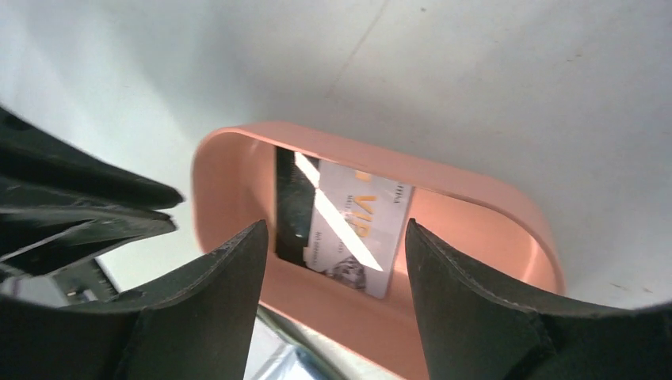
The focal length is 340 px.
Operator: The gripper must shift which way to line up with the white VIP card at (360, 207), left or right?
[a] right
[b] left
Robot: [a]
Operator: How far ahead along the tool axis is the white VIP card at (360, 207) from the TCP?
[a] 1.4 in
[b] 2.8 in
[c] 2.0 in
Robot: [a]
